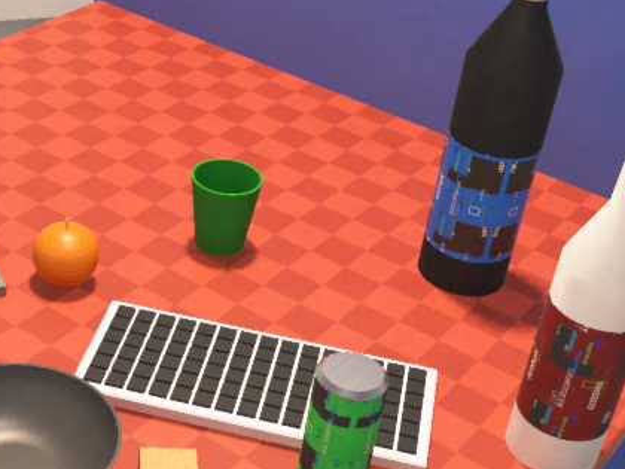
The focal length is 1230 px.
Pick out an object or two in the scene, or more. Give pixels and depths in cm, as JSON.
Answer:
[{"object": "bowl", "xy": [11, 441], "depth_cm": 96.3}, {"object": "can", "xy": [340, 436], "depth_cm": 89.3}, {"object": "keyboard", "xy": [243, 381], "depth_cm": 105.4}]

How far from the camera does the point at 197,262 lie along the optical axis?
1.22m

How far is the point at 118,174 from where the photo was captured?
1.34 meters

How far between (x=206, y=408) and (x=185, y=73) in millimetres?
664

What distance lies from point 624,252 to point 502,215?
0.877ft

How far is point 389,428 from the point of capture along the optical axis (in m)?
1.03

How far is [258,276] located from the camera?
3.990 ft

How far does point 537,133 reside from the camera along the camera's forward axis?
115.5cm

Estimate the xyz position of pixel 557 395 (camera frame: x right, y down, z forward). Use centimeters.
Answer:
(19.1, 12.7, 99.4)

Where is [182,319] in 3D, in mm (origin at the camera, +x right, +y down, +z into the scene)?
(-118, 77, 1111)

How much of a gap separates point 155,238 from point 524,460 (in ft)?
1.42

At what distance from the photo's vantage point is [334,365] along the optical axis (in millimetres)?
896

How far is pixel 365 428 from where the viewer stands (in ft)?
2.93

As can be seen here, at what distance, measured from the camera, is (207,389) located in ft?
3.39
